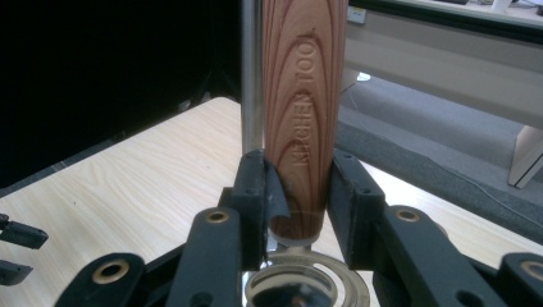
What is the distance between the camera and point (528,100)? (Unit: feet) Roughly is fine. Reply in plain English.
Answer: 4 ft from the camera.
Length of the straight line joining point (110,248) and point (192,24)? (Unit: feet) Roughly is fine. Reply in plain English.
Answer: About 4 ft, straight-line.
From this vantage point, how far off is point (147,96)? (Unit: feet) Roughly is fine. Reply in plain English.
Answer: It's roughly 4 ft from the lens.
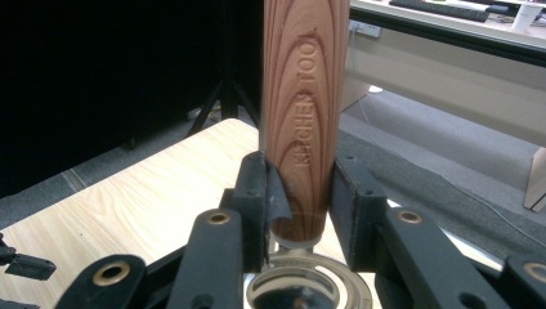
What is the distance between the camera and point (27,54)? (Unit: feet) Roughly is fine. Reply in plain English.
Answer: 3 ft from the camera.
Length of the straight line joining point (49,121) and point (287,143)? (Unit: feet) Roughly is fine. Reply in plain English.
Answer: About 4 ft, straight-line.
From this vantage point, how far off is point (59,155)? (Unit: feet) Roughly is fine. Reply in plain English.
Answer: It's roughly 4 ft from the lens.
